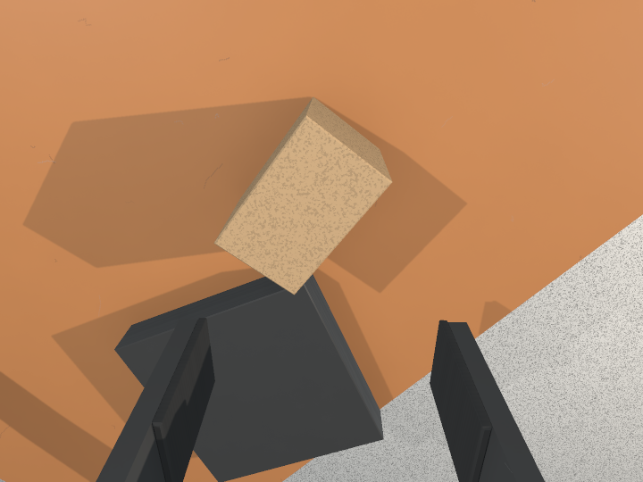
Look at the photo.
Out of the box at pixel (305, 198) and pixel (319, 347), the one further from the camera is pixel (319, 347).
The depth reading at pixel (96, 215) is 29.5 cm.
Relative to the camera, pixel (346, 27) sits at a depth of 24.0 cm.
